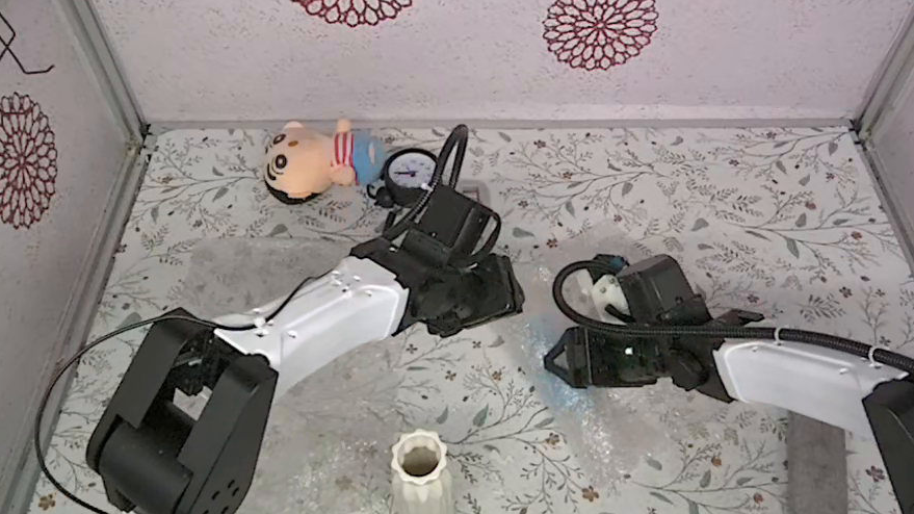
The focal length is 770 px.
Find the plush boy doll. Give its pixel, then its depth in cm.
(298, 163), 108.9 cm
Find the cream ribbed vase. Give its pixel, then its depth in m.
(423, 504), 0.732 m
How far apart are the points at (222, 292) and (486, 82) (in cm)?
51.2
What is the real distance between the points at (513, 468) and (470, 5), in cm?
63.8
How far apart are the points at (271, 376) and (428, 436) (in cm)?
27.6
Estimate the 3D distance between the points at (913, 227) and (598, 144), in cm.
49.1
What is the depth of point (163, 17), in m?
1.117
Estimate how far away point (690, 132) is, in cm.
123.6
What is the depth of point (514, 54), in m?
1.194
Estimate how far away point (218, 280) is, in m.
1.058
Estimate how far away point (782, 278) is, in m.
1.063
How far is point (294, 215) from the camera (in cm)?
112.9
